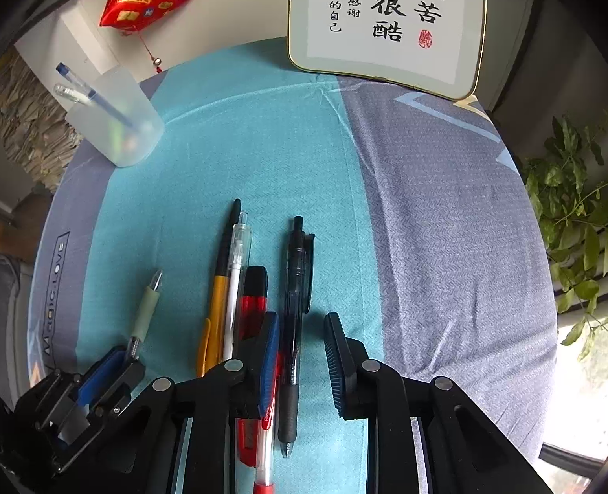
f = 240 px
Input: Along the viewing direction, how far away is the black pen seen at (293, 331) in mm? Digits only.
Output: 122
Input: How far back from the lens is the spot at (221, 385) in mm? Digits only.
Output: 65
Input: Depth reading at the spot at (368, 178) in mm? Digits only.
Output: 154
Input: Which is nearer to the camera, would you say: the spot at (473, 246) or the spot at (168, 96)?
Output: spot at (473, 246)
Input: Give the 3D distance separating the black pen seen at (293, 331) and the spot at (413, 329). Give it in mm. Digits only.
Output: 67
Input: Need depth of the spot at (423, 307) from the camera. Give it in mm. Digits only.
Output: 123
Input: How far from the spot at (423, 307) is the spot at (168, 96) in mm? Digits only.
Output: 361
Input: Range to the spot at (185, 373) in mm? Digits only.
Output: 124
